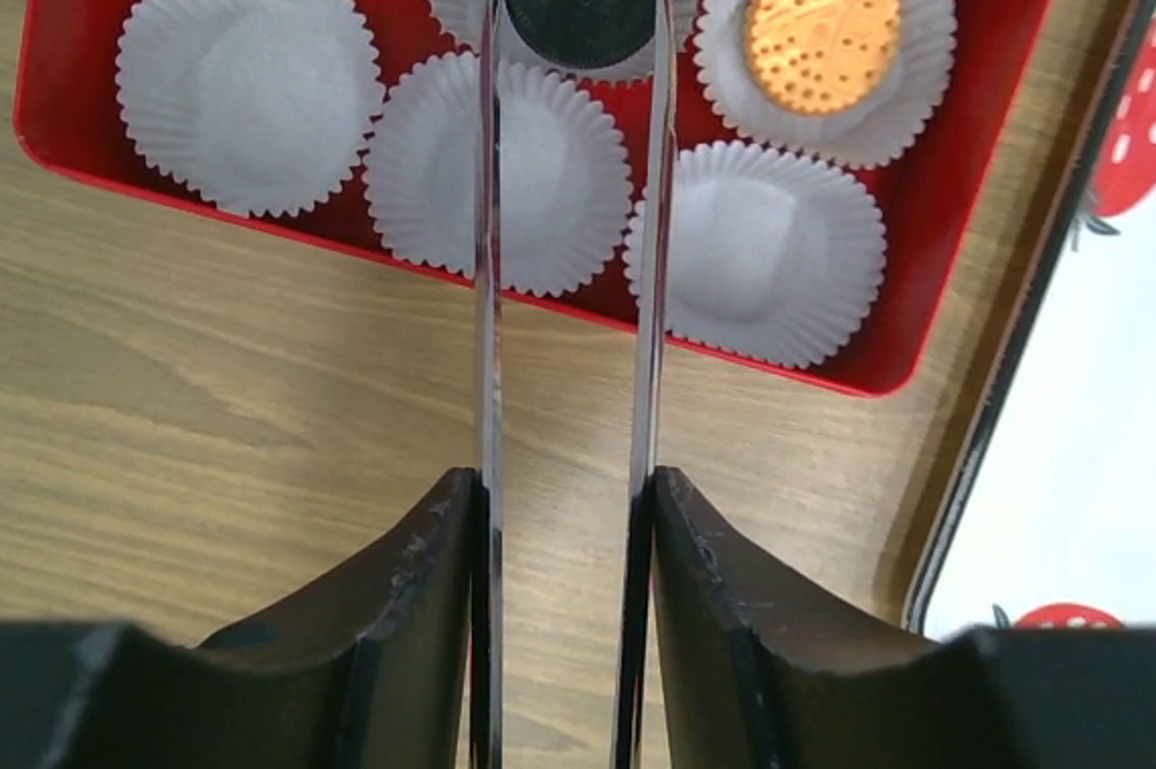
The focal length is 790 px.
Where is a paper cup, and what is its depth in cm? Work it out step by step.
Location: (776, 264)
Endpoints: (746, 354), (796, 154)
Apparent span = sqrt((796 - 746)^2 + (354 - 154)^2) = 206 px
True span: about 6.4 cm
Distance = focal length * true span / apparent span = 790 * 6.4 / 206 = 24.5 cm
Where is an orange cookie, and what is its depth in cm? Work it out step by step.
Location: (820, 31)
Endpoints: (746, 31), (899, 31)
Apparent span = 899 - 746 = 153 px
True span: about 4.7 cm
Distance = focal length * true span / apparent span = 790 * 4.7 / 153 = 24.3 cm
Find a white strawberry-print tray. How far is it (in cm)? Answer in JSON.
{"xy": [1086, 523], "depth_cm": 28.8}
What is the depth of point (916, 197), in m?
0.240
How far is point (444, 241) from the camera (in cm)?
24.8
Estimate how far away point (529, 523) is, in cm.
28.7
